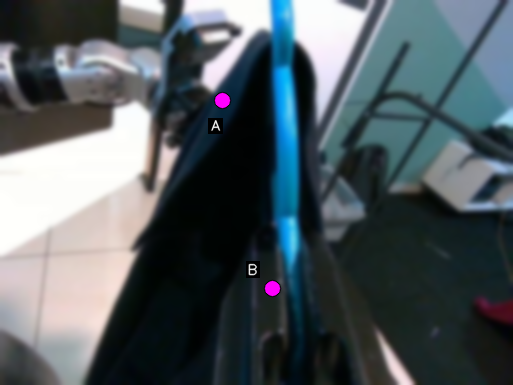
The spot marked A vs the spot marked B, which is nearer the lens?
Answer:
spot marked B
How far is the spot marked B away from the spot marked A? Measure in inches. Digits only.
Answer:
3
